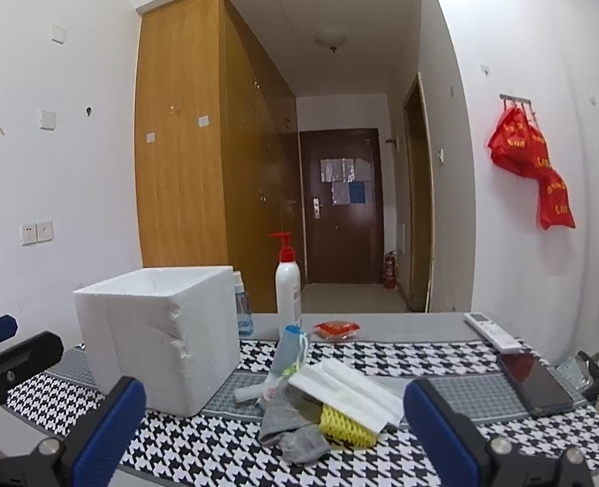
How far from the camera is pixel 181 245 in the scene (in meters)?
1.70

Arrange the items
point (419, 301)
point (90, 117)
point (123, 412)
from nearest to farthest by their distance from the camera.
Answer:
point (123, 412) → point (90, 117) → point (419, 301)

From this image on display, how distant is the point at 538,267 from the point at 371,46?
2391mm

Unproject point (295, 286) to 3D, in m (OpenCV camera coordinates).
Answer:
(-0.006, 0.077, 0.553)

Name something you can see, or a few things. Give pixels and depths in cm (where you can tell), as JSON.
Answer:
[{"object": "white face mask", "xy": [350, 391], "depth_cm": 31.9}, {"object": "remote", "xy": [492, 333], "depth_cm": 48.5}, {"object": "dark phone", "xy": [535, 384]}, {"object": "white foam box", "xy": [162, 336], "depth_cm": 31.0}, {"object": "red packet", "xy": [337, 329], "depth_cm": 55.5}, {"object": "grey sock", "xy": [299, 435], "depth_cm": 27.6}]

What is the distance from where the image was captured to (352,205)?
4.03 m

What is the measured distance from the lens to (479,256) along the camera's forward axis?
1.32m

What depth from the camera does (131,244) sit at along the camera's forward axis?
5.446ft

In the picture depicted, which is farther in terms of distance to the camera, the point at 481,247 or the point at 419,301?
the point at 419,301

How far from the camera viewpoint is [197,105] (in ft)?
5.22

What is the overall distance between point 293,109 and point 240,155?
7.391 feet

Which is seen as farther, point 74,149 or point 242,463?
point 74,149

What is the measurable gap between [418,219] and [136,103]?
2.53m

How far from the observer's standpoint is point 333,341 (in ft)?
1.81

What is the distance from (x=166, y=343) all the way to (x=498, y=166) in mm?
1549

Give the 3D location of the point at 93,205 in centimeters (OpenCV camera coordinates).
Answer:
(-104.9, -23.6, 134.3)

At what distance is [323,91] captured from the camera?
12.490ft

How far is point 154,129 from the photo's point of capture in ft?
5.41
